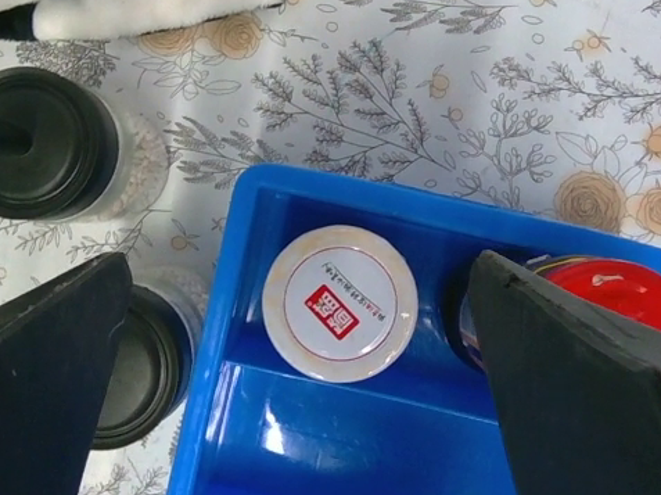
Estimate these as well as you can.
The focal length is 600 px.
<question>gripper pushed 0.04 m where it points... still short of the adjoining blue tray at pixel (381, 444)? (yes/no)</question>
<answer>no</answer>
<question>gripper pushed 0.05 m where it points... still short of the white-lidded jar at pixel (340, 302)? (yes/no)</question>
<answer>no</answer>
<question>Is it a move to the right to line the TCP up with the adjoining blue tray? (yes/no)</question>
<answer>yes</answer>
<question>how far left or right do the fingers have to go to be in line with the white-lidded jar at pixel (340, 302)
(in m)</question>
<answer>right: 0.017 m</answer>
